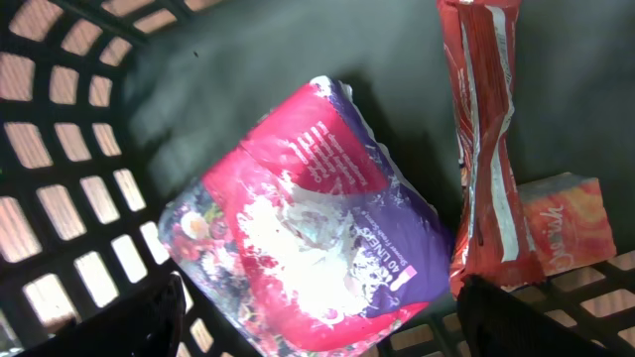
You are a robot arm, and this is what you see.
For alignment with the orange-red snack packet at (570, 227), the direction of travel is right.
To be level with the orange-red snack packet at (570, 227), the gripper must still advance 3.4 in.
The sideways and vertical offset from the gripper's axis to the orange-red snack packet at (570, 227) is 5.9 in right and 1.5 in down.
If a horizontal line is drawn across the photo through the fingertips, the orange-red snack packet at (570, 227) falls above it.
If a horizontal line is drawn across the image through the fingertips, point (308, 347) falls below it.
